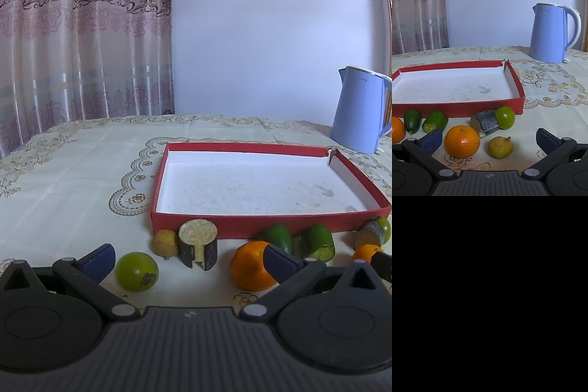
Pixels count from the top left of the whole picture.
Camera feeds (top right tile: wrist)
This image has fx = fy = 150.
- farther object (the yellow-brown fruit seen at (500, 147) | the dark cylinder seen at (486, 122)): the dark cylinder
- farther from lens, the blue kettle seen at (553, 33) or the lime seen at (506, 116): the blue kettle
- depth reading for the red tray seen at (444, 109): 0.23 m
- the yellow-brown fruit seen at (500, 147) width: 0.03 m
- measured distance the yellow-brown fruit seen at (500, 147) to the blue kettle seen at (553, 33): 0.48 m
